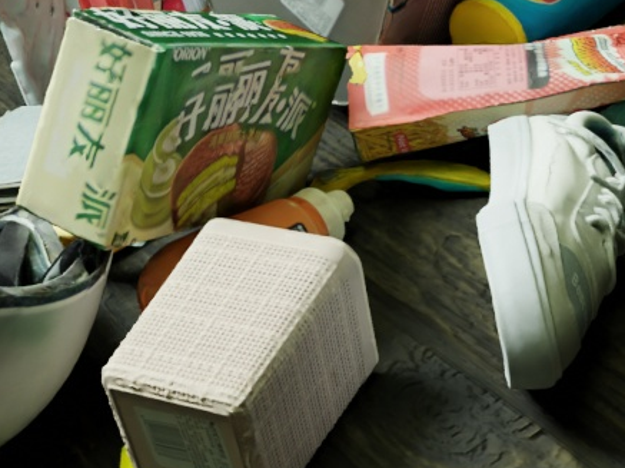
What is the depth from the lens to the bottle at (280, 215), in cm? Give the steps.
Opposite edges: (138, 280), (354, 203)
Real size across the view: about 13.5 cm
Size in the image = sqrt((354 - 138)^2 + (280 - 203)^2) = 229 px
Focal length: about 1310 px
Depth = focal length * real size / size in the image = 1310 * 13.5 / 229 = 77.2 cm
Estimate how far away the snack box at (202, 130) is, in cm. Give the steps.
Opposite edges: (36, 130), (324, 130)
Real size across the view: about 17.0 cm
Size in the image = 324 - 36 = 288 px
Depth = focal length * real size / size in the image = 1310 * 17.0 / 288 = 77.3 cm
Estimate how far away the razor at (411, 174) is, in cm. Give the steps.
Opposite edges: (317, 177), (490, 181)
Real size across the view: about 11.0 cm
Size in the image = sqrt((490 - 317)^2 + (181 - 177)^2) = 173 px
Depth = focal length * real size / size in the image = 1310 * 11.0 / 173 = 83.3 cm
